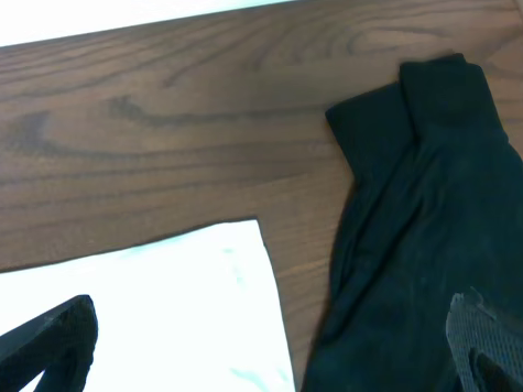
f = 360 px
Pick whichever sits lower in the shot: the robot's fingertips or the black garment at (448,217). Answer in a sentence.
In the shot, the robot's fingertips appear lower than the black garment at (448,217).
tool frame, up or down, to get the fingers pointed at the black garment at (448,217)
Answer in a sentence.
In the tool frame, the vertical direction toward the black garment at (448,217) is down.
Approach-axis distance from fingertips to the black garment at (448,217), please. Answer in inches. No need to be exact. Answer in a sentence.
Depth-wise, along the approach, the black garment at (448,217) lies in front of the fingers by 7 in.
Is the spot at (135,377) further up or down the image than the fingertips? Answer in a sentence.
The spot at (135,377) is further down in the image.
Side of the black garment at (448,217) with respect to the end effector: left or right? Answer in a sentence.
In this image, the black garment at (448,217) sits on the gripper's right.
